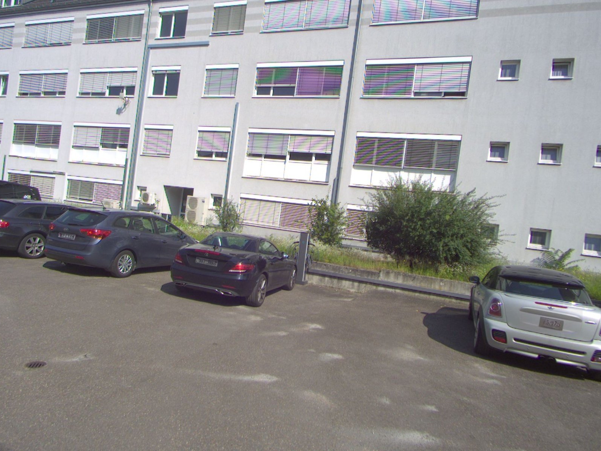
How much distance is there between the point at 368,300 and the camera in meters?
9.12

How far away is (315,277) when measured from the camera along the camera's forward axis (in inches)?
435

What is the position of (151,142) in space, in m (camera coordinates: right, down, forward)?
(-8.05, -4.34, 19.76)

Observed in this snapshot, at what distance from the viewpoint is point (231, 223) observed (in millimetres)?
13540

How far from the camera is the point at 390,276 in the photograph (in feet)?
34.2

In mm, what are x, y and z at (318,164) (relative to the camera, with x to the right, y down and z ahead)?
(811, -2652, 17048)

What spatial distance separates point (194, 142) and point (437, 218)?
42.7 ft

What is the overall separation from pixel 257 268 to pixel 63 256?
4195 mm

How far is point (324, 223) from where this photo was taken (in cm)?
1434

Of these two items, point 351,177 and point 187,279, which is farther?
point 351,177

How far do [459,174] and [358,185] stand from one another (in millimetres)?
4006

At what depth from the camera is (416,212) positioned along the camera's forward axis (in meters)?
10.7

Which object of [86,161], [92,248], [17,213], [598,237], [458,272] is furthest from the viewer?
[86,161]

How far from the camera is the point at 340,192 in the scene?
16528 millimetres

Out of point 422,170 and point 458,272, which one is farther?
point 422,170

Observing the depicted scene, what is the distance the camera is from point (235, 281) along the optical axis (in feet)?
21.4

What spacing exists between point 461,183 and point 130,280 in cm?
1266

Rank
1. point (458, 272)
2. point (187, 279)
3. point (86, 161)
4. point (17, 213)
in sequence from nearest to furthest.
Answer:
point (187, 279) → point (17, 213) → point (458, 272) → point (86, 161)

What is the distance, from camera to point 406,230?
35.6ft

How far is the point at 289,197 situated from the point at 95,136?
12.5 meters

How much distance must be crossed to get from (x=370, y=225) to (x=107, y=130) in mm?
17184

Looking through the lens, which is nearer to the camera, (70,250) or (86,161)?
(70,250)

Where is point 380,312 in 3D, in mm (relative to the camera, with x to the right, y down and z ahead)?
(1726, 1821, 8099)
